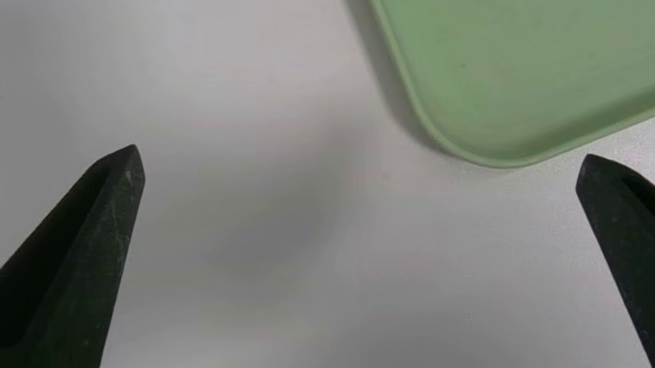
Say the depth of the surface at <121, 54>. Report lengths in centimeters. 21.7 centimeters
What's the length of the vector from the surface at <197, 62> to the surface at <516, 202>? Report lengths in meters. 0.128 meters
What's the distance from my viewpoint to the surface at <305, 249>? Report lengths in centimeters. 22.2 centimeters
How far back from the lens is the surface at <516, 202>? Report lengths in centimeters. 21.7 centimeters
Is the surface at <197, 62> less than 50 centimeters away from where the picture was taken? Yep
